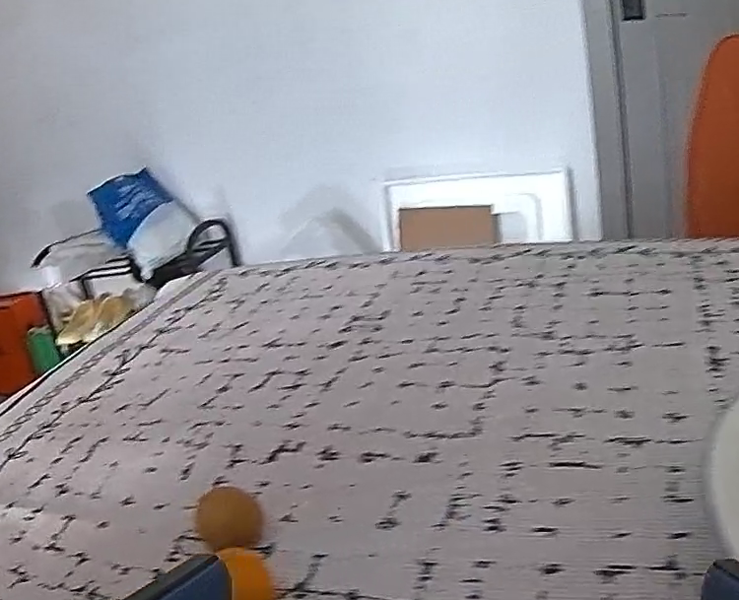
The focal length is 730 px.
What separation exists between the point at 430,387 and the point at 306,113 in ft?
5.32

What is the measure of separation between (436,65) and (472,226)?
0.41 metres

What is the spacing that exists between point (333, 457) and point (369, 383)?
65mm

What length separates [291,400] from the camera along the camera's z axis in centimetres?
38.4

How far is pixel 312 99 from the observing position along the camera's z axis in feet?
6.13

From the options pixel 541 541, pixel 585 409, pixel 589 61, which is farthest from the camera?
pixel 589 61

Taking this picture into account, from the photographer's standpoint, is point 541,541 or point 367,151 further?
point 367,151

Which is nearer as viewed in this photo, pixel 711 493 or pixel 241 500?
pixel 711 493

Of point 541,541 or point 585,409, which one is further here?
point 585,409

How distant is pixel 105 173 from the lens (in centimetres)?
215.9

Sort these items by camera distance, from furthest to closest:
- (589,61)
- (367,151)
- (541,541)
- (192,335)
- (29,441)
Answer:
(367,151) > (589,61) > (192,335) > (29,441) > (541,541)

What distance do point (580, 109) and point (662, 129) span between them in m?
0.20

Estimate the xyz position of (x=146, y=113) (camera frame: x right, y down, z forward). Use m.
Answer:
(-0.657, -0.550, 2.042)

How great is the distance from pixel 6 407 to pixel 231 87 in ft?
5.28

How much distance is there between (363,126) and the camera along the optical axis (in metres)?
1.85

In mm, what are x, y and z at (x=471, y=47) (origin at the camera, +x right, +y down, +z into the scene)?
(229, -608, 1682)

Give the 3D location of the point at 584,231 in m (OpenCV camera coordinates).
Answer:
(0.521, -0.175, 1.744)

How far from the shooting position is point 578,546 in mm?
242

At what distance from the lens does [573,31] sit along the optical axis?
5.197ft

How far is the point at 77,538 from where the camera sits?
0.30 m

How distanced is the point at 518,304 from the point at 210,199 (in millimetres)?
1741

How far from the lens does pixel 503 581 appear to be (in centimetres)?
23.4

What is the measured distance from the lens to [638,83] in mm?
1570
